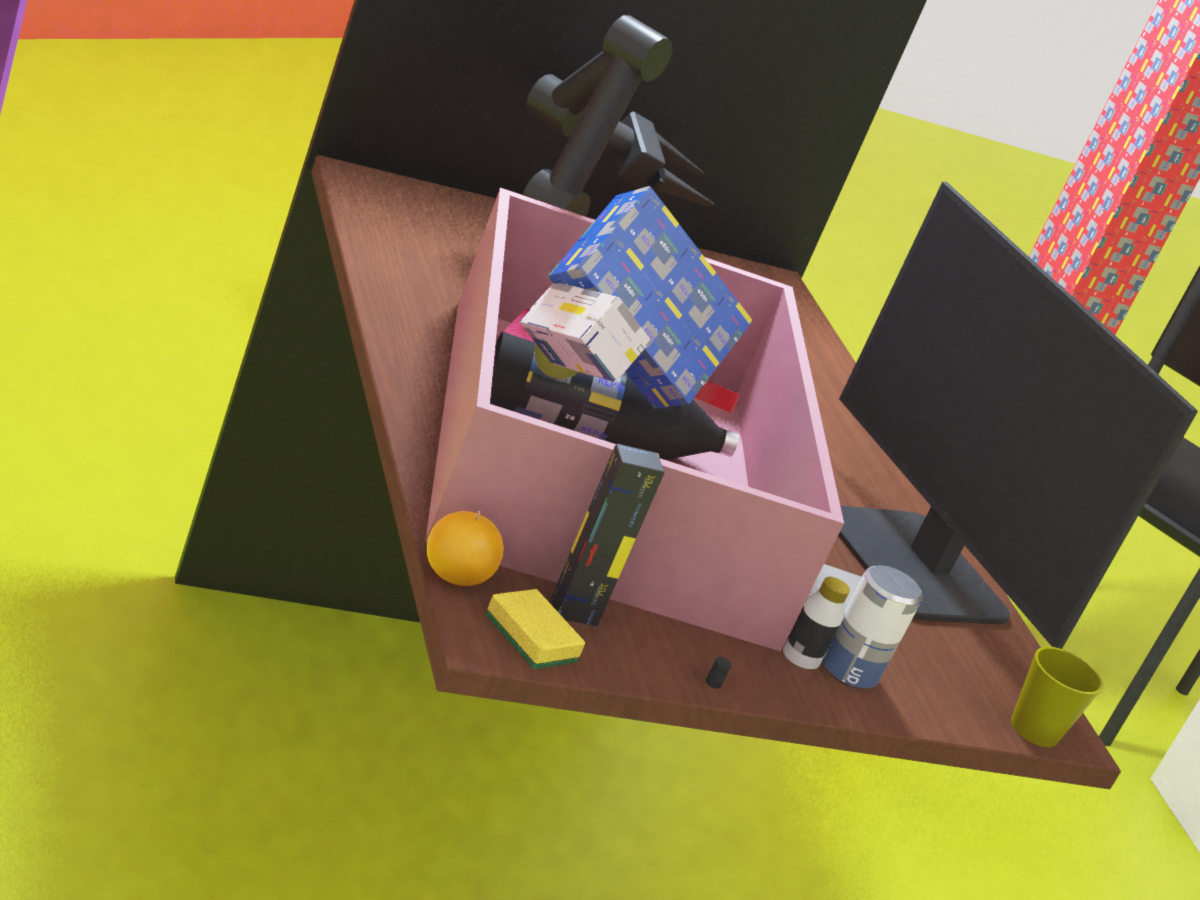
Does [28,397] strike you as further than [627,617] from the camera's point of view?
Yes

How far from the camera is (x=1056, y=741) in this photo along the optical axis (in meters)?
2.173

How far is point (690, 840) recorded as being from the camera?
3.112 meters

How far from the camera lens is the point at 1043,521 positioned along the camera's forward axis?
2233 millimetres

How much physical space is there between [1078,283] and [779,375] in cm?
114.8

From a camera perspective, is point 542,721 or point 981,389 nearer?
point 981,389

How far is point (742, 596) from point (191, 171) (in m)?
2.809

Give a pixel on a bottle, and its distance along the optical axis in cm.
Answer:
(817,624), 210.8 cm

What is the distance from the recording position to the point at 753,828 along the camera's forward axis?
3197 mm

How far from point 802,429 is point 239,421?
1.110 m

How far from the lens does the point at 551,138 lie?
293.1 centimetres

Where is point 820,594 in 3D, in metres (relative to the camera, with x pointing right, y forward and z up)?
(0.232, 2.109, -0.152)

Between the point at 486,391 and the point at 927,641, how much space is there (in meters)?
0.612

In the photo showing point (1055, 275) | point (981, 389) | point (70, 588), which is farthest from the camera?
point (1055, 275)

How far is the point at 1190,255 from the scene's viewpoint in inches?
273.01

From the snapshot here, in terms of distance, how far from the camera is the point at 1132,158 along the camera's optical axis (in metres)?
3.345

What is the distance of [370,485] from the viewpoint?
3187mm

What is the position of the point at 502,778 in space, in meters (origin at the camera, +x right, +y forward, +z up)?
(-0.150, 3.077, -0.505)
